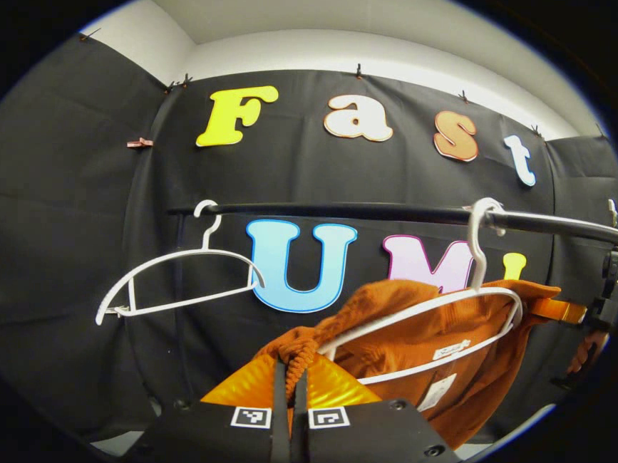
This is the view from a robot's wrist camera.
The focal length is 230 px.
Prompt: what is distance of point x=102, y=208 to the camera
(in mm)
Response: 545

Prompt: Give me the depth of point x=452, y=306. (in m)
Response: 0.161

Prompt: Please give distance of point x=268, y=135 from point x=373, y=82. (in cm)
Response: 52.6

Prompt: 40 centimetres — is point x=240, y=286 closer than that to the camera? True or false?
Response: False

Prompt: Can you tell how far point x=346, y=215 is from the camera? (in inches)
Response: 8.8

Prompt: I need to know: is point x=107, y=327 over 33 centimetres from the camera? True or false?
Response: True

